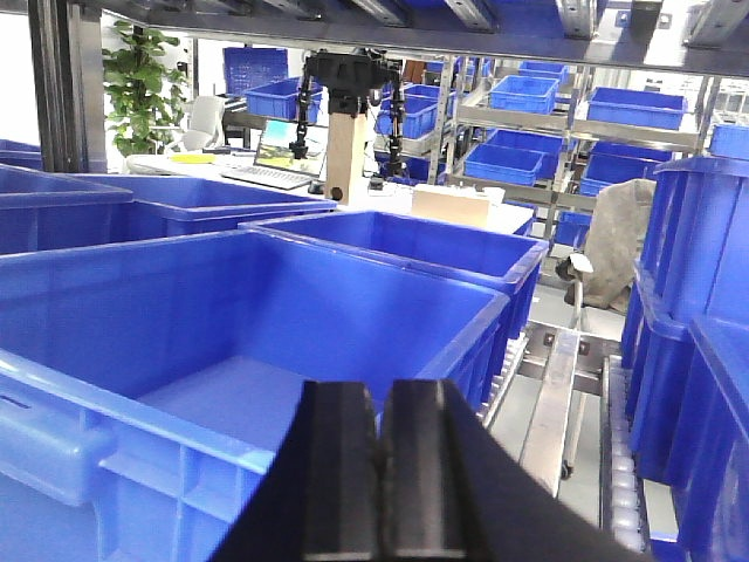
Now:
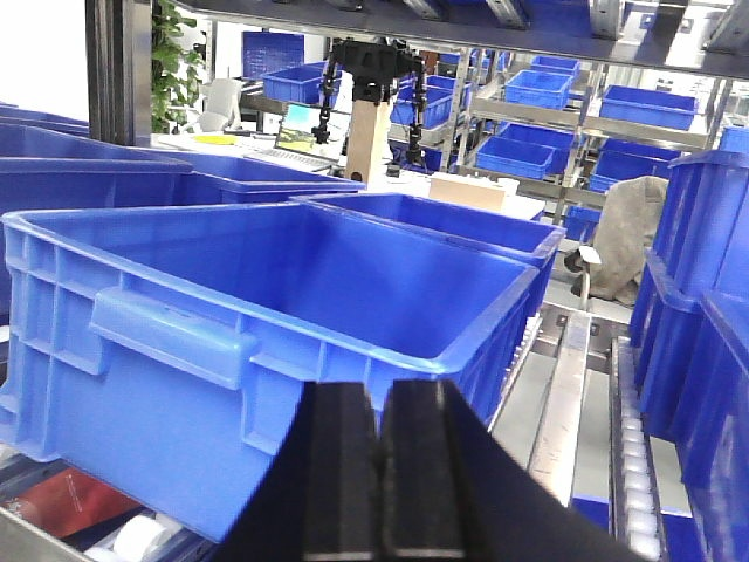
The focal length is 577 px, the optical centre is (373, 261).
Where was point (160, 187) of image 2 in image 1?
[97, 219]
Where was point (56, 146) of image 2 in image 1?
out of view
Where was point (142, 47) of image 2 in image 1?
[92, 65]
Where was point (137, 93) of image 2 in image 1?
[88, 114]
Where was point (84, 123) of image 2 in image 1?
[39, 149]
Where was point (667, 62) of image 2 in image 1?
[646, 61]
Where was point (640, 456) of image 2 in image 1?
[633, 501]
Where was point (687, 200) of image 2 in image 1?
[673, 210]
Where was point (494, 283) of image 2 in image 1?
[461, 313]
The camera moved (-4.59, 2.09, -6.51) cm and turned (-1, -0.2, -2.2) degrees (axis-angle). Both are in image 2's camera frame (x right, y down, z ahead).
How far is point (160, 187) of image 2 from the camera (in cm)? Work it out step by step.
Same point in image 1: (97, 219)
Lens distortion: small
Corrected for the turn = (97, 219) rotated by (1, 0.2, 2.2) degrees = (101, 198)
Disparity in x = 101 − 160 = -59 px
Pixels from centre = 101 − 373 = -272 px
Depth = (focal length × move right − pixels from centre × move ahead) ÷ disparity = (577 × (-4.59) − (-272) × (-6.51)) ÷ (-59) = (-2648.43 − 1770.72) ÷ (-59) = -4419.15 ÷ (-59) = 74.9 cm
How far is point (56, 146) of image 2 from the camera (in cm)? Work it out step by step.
Same point in image 1: out of view, so can't triangulate
Estimated depth ≈ 85.2 cm
